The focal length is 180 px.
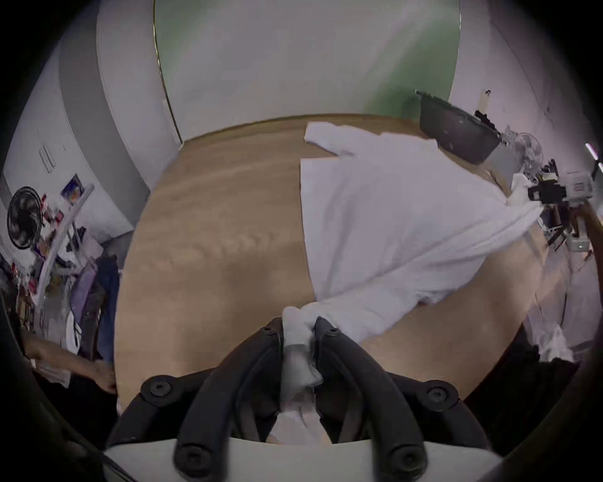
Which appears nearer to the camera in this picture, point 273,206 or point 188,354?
point 188,354

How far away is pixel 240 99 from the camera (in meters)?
0.387

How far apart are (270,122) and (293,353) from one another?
0.563 m

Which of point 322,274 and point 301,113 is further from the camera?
point 301,113

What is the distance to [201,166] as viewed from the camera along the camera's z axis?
0.315 metres

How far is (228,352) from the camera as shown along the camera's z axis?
0.445ft

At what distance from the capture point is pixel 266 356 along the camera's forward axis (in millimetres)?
71

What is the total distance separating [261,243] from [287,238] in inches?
1.23

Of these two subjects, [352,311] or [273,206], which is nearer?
[352,311]

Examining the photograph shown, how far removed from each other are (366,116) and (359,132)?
0.278m

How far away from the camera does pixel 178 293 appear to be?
0.166m

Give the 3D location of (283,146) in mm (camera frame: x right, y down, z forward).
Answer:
(-40, -206, 349)

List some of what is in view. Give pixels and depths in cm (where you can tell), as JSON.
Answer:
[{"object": "fan", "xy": [23, 217]}, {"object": "T-shirt", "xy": [390, 211], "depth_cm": 22.0}]

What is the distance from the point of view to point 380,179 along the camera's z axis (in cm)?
25.9

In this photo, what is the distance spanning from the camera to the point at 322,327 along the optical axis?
3.81 inches

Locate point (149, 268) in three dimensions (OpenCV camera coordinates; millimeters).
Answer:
(-204, 36, 181)

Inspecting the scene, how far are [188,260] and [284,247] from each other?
12.1 centimetres

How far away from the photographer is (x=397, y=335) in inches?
5.68
